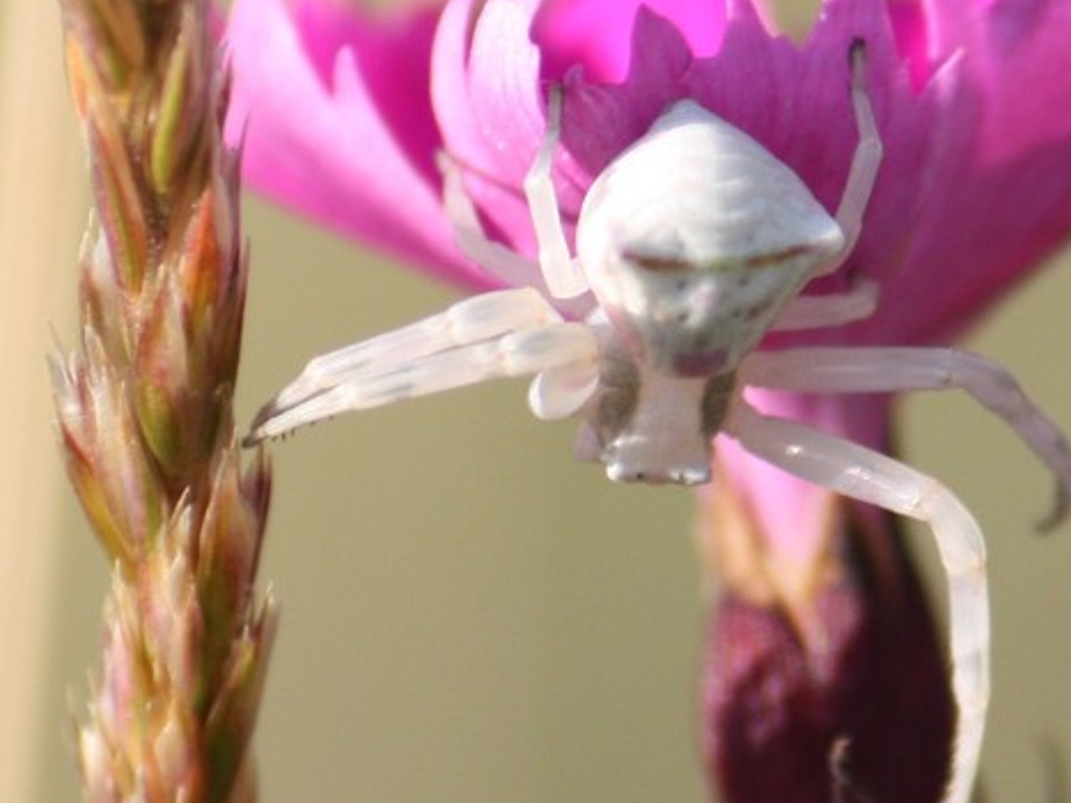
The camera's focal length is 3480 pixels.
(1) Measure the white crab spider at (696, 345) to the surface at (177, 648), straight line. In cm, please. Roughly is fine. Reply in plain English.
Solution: Measured in 3D, the distance from the white crab spider at (696, 345) to the surface at (177, 648) is 1 cm.
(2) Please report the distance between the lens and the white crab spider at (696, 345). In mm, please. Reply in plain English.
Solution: The white crab spider at (696, 345) is at a depth of 60 mm.
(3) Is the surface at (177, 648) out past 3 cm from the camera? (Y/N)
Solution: Y
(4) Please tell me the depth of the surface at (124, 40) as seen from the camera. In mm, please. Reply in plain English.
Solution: The camera sees the surface at (124, 40) at a depth of 53 mm.
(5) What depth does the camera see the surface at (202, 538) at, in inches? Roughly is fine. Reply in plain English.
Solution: In this image, the depth of the surface at (202, 538) is roughly 2 in.
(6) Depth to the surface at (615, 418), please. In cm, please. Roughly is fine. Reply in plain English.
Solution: From the lens, the surface at (615, 418) is about 6 cm away.
